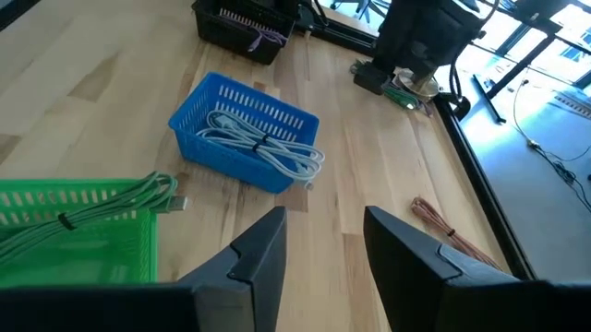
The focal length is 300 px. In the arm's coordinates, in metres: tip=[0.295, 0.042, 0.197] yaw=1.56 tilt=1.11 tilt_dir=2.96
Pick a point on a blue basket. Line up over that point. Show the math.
Blue basket: pixel (242, 138)
Going straight down, the gripper lands: below the picture
Error right in the picture ≈ -0.028 m
Error up in the picture ≈ 0.209 m
Picture right, in the arm's axes = (cos(yaw), sin(yaw)) = (cos(1.56), sin(1.56)) = (0.011, 1.000)
Picture up, in the arm's axes = (-sin(yaw), cos(yaw)) = (-1.000, 0.011)
Move = error right * picture right + error up * picture up = -0.028 * (0.011, 1.000) + 0.209 * (-1.000, 0.011) = (-0.209, -0.026) m
New position = tip + move = (0.295, 0.042) + (-0.209, -0.026) = (0.086, 0.016) m
Length of the move = sqrt((-0.209)^2 + (-0.026)^2) = 0.211 m
Lined up before the move (within 0.02 m)? 0.211 >= 0.02, so no
